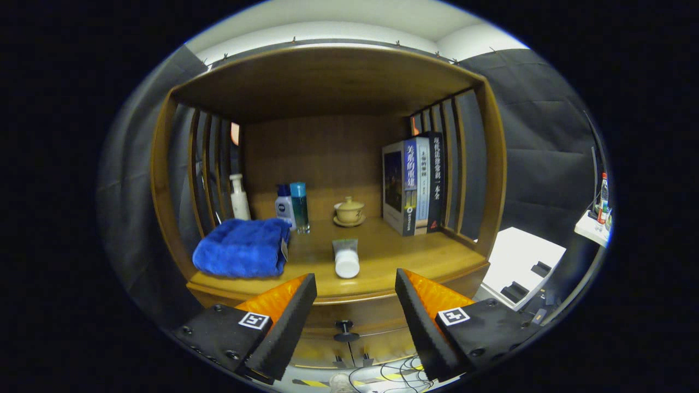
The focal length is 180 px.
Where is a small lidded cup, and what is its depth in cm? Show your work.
Location: (349, 209)
Edges: (334, 212), (364, 212)
Apparent size = 364 - 334 = 30 px
True size ~ 8.0 cm
Depth = focal length * true size / apparent size = 180 * 8.0 / 30 = 48.0 cm
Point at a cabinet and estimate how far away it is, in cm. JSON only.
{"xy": [327, 82], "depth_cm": 26.4}
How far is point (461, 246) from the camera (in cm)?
31.3
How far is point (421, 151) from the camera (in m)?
0.357
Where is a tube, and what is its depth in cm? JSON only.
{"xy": [347, 258], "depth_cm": 25.4}
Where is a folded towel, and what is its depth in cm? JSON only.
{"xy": [240, 248], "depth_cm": 24.4}
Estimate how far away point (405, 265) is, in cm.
27.7
